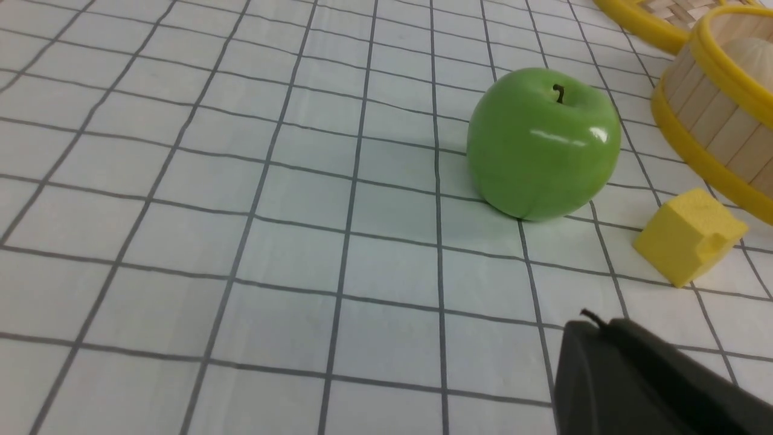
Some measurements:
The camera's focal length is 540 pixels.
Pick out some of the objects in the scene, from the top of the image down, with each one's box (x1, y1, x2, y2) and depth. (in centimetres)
- yellow woven basket: [651, 6, 773, 225], 36.8 cm
- green apple: [467, 68, 621, 221], 26.6 cm
- yellow block: [633, 188, 748, 288], 28.3 cm

